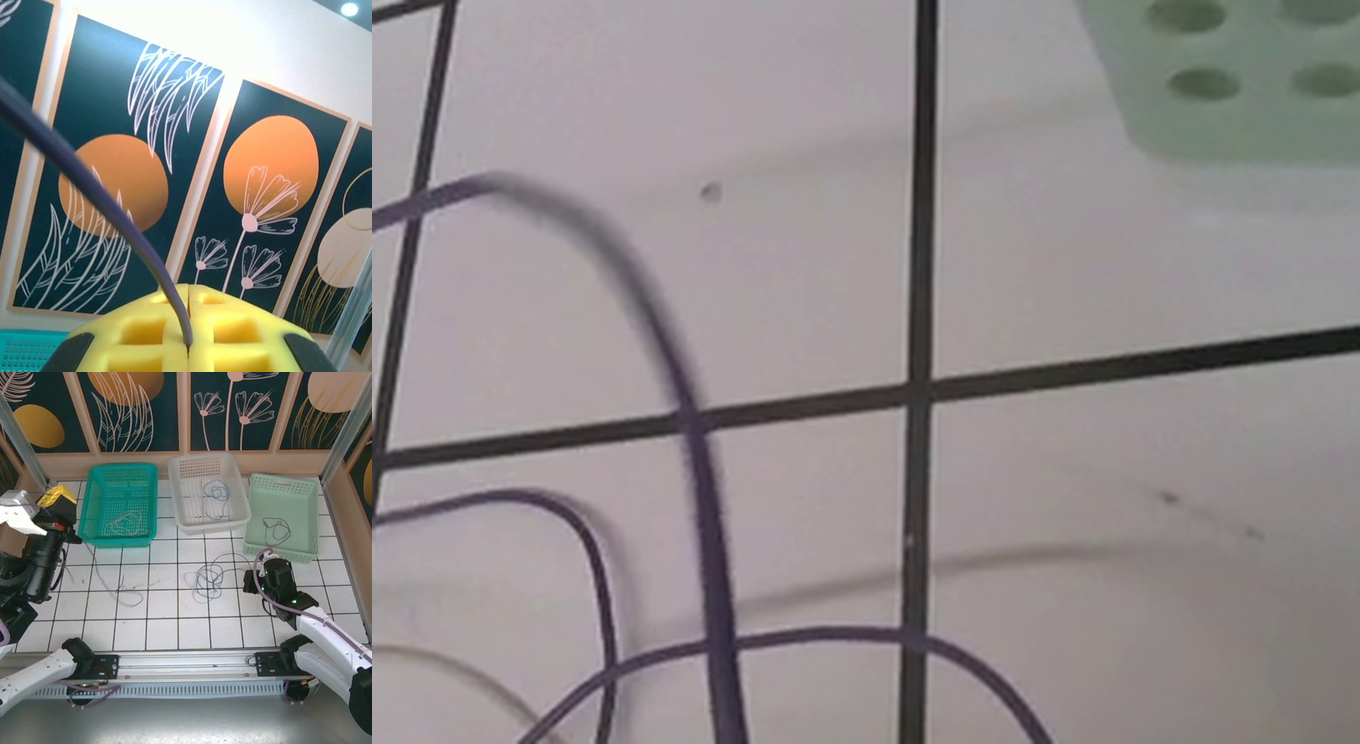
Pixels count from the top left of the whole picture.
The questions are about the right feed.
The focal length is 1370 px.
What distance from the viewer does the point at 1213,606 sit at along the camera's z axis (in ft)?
0.573

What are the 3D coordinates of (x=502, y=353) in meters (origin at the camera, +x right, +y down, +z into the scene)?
(-0.063, -0.003, 0.234)

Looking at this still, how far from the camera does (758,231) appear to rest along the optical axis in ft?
0.739

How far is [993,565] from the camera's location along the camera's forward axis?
18.7cm

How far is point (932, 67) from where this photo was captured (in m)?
0.227

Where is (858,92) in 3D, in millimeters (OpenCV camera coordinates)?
(-1, -45, 230)

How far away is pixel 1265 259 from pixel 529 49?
0.144 m

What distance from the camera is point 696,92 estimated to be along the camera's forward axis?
0.243m

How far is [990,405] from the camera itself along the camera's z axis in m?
0.198

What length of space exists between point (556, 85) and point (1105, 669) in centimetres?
14.9

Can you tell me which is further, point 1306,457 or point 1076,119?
point 1076,119

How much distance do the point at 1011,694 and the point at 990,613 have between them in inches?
0.45

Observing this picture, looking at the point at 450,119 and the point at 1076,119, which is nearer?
the point at 1076,119

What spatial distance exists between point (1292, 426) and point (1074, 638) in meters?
0.039

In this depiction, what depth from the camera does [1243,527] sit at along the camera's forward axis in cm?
17.8

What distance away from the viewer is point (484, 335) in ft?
0.780

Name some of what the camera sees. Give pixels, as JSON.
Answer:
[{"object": "purple cable", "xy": [713, 550]}]

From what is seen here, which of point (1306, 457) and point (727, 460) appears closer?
point (1306, 457)
